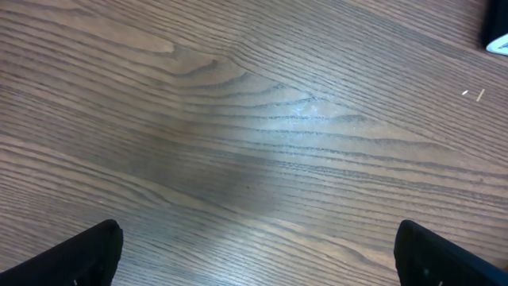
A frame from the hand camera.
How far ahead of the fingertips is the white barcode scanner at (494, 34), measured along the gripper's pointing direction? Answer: approx. 0.183 m
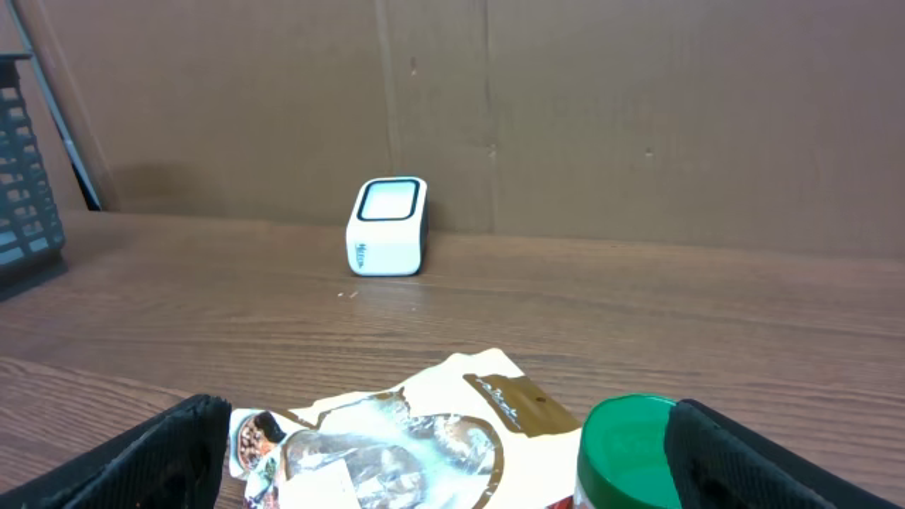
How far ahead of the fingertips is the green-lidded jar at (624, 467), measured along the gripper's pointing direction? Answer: approx. 0.071 m
